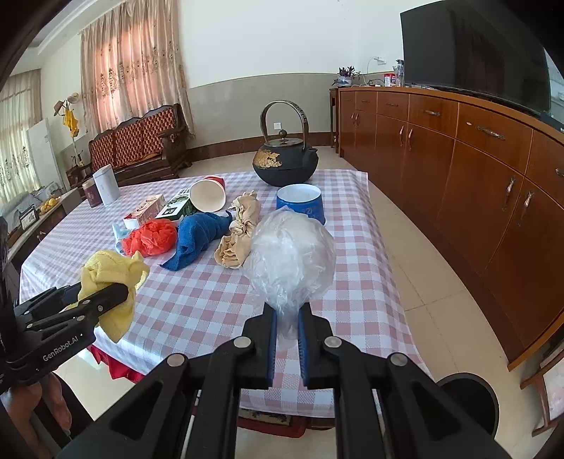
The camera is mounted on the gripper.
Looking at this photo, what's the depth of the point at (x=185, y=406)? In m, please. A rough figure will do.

around 0.05 meters

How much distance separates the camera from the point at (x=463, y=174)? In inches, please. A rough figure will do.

around 25 inches

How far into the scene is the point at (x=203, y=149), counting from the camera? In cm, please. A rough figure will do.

around 244 centimeters

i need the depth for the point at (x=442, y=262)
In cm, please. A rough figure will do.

around 85 centimeters

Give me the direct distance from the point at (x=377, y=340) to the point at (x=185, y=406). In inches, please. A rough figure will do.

around 7 inches

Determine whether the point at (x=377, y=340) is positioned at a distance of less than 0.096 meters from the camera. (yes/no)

no

